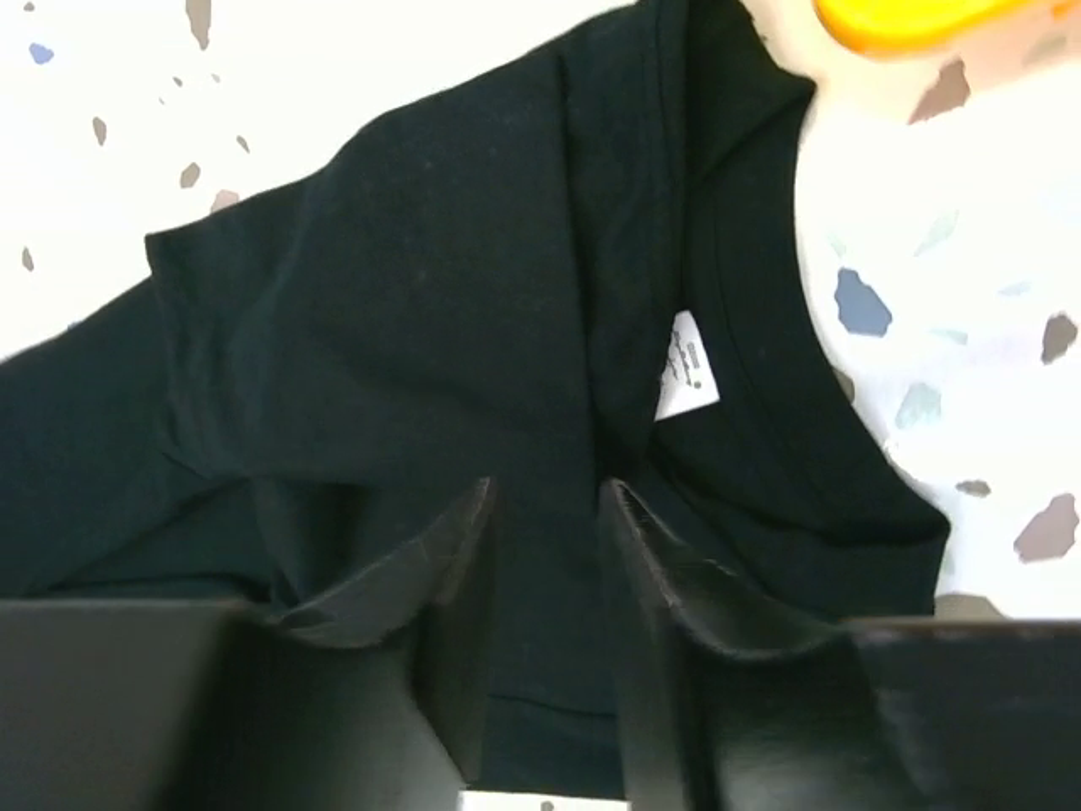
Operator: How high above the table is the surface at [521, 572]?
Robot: 0 cm
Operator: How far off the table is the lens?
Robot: 21 cm
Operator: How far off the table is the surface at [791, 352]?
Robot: 0 cm
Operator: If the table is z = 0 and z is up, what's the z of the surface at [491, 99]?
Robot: 2 cm
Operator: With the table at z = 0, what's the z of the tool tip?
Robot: 8 cm
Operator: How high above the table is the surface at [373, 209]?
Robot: 2 cm
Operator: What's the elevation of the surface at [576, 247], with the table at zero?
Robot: 2 cm
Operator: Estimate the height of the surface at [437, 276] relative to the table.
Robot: 2 cm
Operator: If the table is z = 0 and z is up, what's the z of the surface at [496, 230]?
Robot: 2 cm
